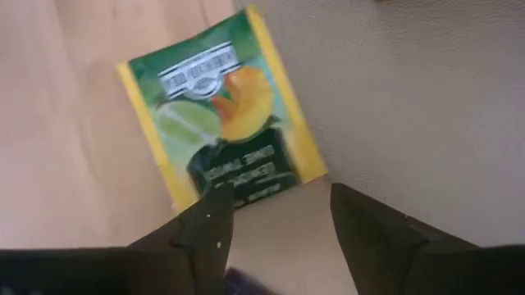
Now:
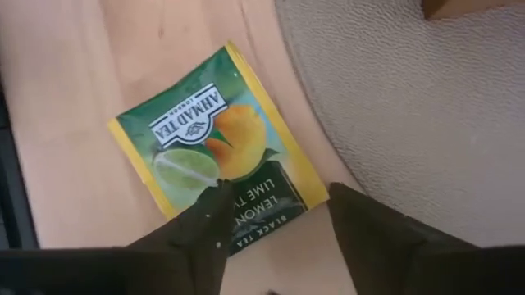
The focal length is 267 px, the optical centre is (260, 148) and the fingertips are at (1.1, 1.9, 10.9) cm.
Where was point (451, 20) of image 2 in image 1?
[400, 0]
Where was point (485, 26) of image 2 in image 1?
[431, 7]
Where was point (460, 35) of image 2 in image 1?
[408, 16]
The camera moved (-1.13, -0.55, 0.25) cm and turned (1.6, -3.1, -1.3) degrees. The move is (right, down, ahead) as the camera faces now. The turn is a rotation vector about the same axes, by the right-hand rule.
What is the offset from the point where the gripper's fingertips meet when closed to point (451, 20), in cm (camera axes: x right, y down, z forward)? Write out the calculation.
Match in image 1: (400, 0)
Lens distortion: small
With the camera's turn undone = (400, 0) rotated by (-1.6, 3.1, 1.3) degrees = (420, 9)
Shift in x = 420 - 451 = -31 px
Pixels from centre = 420 - 260 = 160 px
Depth = (focal length * move right - pixels from centre * move ahead) / shift = (267 * (-1.13) - 160 * 0.25) / (-31) = (-301.71 - 40) / (-31) = -341.71 / (-31) = 11.0 cm
Right of the camera ~ 8.0 cm
Down from the camera ~ -5.4 cm
Offset = (right, down, depth) - fingertips = (8.0, -5.4, 11.0) - (1.1, 1.9, 10.9) = (6.9, -7.3, 0.1) cm
Between the fingers? no
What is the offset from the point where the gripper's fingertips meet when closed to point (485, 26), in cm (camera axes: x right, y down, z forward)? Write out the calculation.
Match in image 1: (431, 7)
Lens distortion: small
With the camera's turn undone = (431, 7) rotated by (-1.6, 3.1, 1.3) degrees = (453, 16)
Shift in x = 453 - 485 = -32 px
Pixels from centre = 453 - 260 = 193 px
Depth = (focal length * move right - pixels from centre * move ahead) / shift = (267 * (-1.13) - 193 * 0.25) / (-32) = (-301.71 - 48.25) / (-32) = -349.96 / (-32) = 10.9 cm
Right of the camera ~ 9.3 cm
Down from the camera ~ -5.1 cm
Offset = (right, down, depth) - fingertips = (9.3, -5.1, 10.9) - (1.1, 1.9, 10.9) = (8.2, -7.0, 0.0) cm
Between the fingers? no
